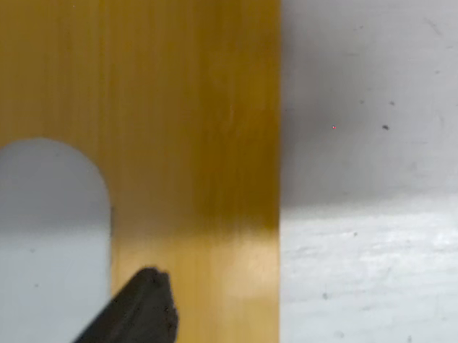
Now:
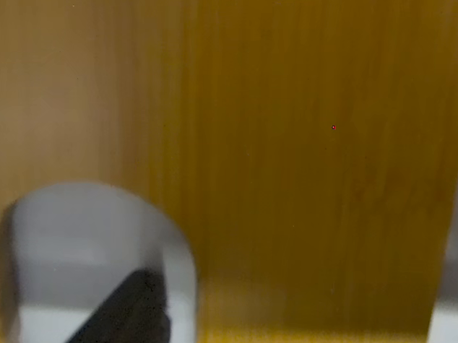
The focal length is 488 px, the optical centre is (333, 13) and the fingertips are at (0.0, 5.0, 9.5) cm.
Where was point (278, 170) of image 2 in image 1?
[163, 116]
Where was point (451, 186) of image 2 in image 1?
[276, 115]
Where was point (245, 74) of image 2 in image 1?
[139, 50]
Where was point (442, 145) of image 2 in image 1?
[267, 87]
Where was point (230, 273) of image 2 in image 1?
[132, 194]
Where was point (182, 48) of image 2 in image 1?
[99, 36]
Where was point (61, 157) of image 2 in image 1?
[18, 122]
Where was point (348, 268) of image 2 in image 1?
[216, 185]
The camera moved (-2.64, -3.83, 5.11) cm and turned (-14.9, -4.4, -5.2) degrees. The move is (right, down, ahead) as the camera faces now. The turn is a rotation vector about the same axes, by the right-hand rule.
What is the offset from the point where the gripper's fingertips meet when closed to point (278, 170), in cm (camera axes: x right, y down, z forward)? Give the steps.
In image 1: (163, 116)
Lens distortion: small
Without the rotation = (163, 116) rotated by (14.9, 4.4, 5.2) degrees = (204, -27)
Parallax in y = -27 − 170 = -197 px
Pixels from centre = -27 − 13 = -40 px
Depth = (focal length × move down − pixels from centre × move ahead) ÷ parallax = (488 × (-3.83) − (-40) × 5.11) ÷ (-197) = (-1869.04 − (-204.4)) ÷ (-197) = -1664.64 ÷ (-197) = 8.4 cm
Right of the camera = (x − centre x) × depth ÷ focal length = (278 − 333) × 8.4 ÷ 488 = -0.9 cm
Down from the camera = (y − centre y) × depth ÷ focal length = (170 − 13) × 8.4 ÷ 488 = 2.7 cm
From the fingertips = (right, down, depth) − fingertips = (-0.9, 2.7, 8.4) − (0.0, 5.0, 9.5) = (-0.9, -2.3, -1.1) cm
Is that point where the fingertips would close? no
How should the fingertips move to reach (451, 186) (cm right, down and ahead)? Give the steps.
In image 1: (276, 115)
Lens distortion: small
Without the rotation = (276, 115) rotated by (14.9, 4.4, 5.2) degrees = (312, -17)
Parallax in y = -17 − 186 = -203 px
Pixels from centre = -17 − 13 = -30 px
Depth = (focal length × move down − pixels from centre × move ahead) ÷ parallax = (488 × (-3.83) − (-30) × 5.11) ÷ (-203) = (-1869.04 − (-153.3)) ÷ (-203) = -1715.74 ÷ (-203) = 8.5 cm
Right of the camera ≈ 2.1 cm
Down from the camera ≈ 2.8 cm
From the fingertips = (right, down, depth) − fingertips = (2.1, 2.8, 8.5) − (0.0, 5.0, 9.5) = (2.1, -2.2, -1.0) cm
Is that point where the fingertips would close? no
